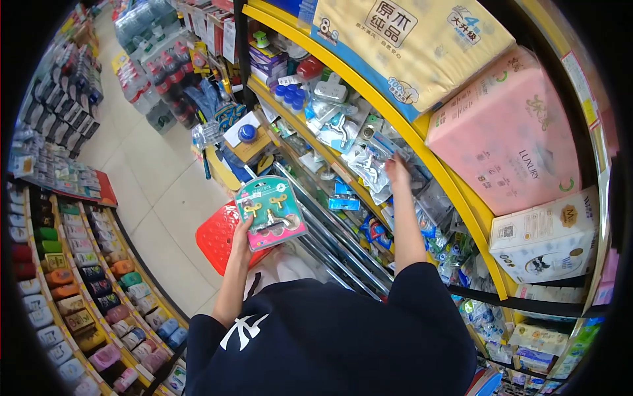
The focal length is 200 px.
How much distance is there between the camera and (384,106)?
13.24 inches

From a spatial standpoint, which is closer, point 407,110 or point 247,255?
point 407,110

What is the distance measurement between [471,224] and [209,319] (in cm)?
58.1

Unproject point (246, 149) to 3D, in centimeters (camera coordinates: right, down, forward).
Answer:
(-30.6, -23.9, 85.5)

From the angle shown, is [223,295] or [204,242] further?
[204,242]

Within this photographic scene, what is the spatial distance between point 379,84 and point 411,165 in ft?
1.214

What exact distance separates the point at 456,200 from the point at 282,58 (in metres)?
0.667

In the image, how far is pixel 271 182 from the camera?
50.1 centimetres

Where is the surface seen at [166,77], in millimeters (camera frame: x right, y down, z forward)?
(-862, -729, 765)

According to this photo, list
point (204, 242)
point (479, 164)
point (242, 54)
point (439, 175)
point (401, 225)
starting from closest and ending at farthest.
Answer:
1. point (479, 164)
2. point (439, 175)
3. point (401, 225)
4. point (242, 54)
5. point (204, 242)

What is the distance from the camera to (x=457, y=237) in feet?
1.977

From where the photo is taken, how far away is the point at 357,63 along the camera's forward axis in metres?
0.311

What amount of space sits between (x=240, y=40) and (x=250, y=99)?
38.3 cm

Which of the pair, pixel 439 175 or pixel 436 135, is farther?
pixel 439 175

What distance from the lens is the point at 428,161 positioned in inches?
13.83

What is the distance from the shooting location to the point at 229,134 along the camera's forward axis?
833 mm

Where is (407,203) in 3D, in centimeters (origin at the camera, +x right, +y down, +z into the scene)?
(22.3, 0.1, 44.5)

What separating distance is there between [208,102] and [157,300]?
1288mm

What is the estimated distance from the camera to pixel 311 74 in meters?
0.583

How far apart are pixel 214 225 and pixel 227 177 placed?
0.946 feet

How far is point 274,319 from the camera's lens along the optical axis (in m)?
0.228

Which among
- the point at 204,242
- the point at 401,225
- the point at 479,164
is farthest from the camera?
the point at 204,242

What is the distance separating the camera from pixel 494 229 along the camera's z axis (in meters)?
0.331
